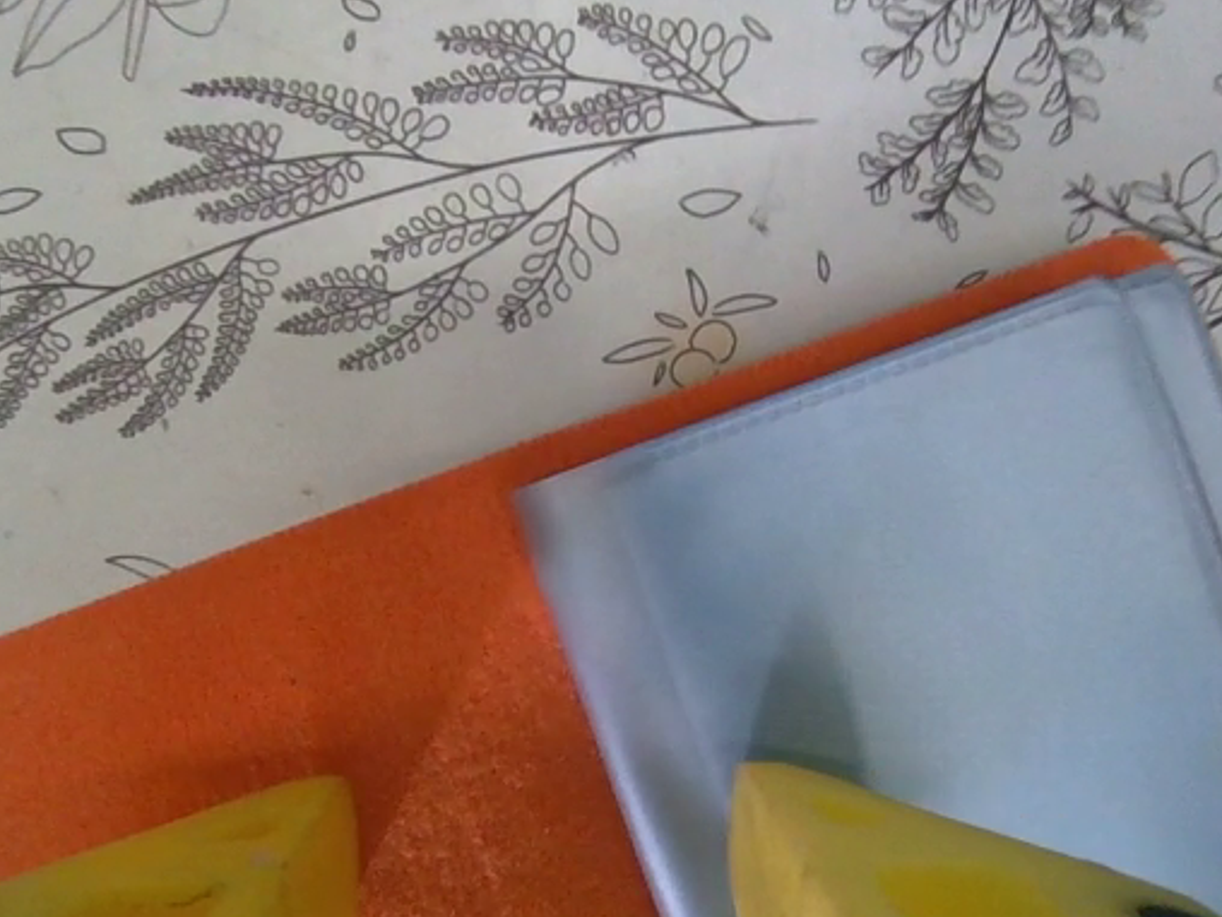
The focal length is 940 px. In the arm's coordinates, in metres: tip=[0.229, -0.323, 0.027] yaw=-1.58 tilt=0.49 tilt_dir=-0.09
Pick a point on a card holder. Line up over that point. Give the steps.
Card holder: at (970, 578)
Going straight down, the gripper lands at: (544, 811)
Gap right in the picture ≈ 0.041 m
Gap up in the picture ≈ 0.023 m
Picture right, in the arm's axes = (cos(yaw), sin(yaw)) = (cos(-1.58), sin(-1.58)) = (-0.009, -1.000)
Picture up, in the arm's axes = (-sin(yaw), cos(yaw)) = (1.000, -0.009)
Move = gap right * picture right + gap up * picture up = 0.041 * (-0.009, -1.000) + 0.023 * (1.000, -0.009) = (0.023, -0.041) m
New position = tip + move = (0.229, -0.323) + (0.023, -0.041) = (0.252, -0.364) m
Distance to move = sqrt(0.023^2 + (-0.041)^2) = 0.047 m
Lined up before the move (within 0.02 m)? 0.047 >= 0.02, so no
